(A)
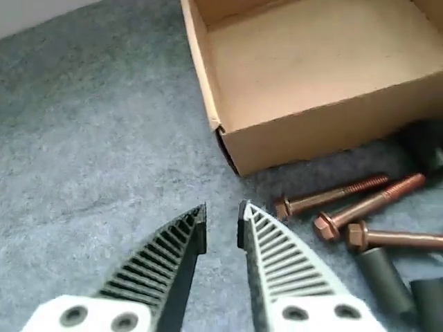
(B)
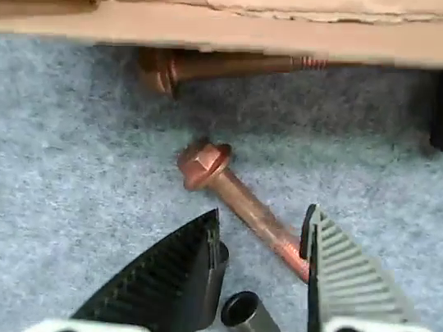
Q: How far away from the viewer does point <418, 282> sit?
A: 5.7 in.
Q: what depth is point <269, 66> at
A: 4.1 in.
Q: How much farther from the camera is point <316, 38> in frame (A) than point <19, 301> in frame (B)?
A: 3.1 in.
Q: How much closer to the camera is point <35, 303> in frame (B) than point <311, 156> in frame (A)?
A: 1.6 in.
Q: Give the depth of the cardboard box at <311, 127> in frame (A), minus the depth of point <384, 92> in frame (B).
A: 2.3 in.
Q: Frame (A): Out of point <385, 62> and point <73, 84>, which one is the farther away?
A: Point <73, 84>.
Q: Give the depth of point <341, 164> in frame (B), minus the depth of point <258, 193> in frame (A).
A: -3.0 in.
